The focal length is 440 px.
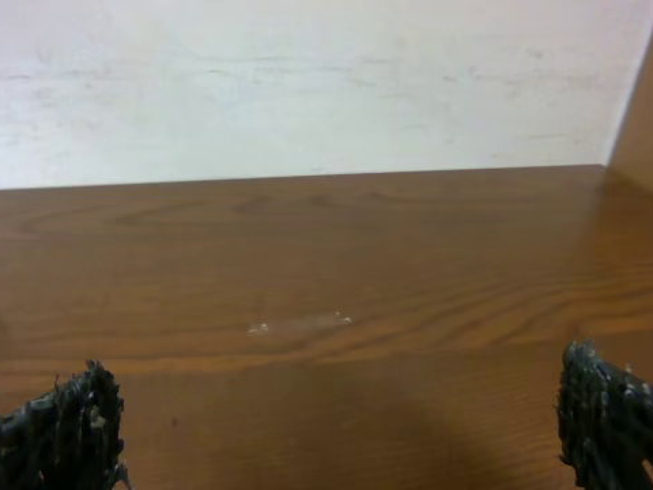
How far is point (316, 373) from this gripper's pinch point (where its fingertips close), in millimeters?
228

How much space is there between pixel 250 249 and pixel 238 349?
141 millimetres

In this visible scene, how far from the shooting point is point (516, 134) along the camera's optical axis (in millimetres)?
631

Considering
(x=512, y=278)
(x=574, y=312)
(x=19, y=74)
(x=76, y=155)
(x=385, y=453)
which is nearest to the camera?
(x=385, y=453)

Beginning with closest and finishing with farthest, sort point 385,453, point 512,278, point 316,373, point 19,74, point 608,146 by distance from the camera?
point 385,453 < point 316,373 < point 512,278 < point 19,74 < point 608,146

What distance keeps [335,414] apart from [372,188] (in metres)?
0.357

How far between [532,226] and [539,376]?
23.9cm

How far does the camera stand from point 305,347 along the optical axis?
336 millimetres

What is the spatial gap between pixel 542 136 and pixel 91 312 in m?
0.617

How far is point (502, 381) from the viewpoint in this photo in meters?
0.310

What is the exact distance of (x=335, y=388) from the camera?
0.996 ft

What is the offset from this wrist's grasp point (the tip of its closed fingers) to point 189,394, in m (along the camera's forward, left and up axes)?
(0.203, 0.092, -0.066)

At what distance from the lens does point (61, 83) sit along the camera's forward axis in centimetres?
51.6

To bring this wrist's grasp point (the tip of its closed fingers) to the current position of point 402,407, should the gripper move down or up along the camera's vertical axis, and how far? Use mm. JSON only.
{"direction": "down", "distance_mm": 73}

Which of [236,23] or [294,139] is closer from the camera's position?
[236,23]

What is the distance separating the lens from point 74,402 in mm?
80

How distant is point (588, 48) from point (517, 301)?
0.411 meters

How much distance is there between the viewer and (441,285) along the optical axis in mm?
407

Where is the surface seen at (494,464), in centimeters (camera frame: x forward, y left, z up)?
(25.7, -9.9, -12.9)

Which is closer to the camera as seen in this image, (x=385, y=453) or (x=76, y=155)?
(x=385, y=453)

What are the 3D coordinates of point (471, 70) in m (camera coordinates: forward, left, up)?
(0.576, -0.191, 0.230)

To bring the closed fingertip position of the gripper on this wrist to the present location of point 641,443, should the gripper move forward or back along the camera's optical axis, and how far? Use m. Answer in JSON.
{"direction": "back", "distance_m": 0.023}

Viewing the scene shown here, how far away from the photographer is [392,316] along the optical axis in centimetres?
36.9

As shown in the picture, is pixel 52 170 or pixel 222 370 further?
pixel 52 170

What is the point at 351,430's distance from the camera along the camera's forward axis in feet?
0.904

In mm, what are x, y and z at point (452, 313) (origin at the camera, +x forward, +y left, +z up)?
(372, -106, -58)

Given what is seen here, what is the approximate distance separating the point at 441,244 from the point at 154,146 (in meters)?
0.379
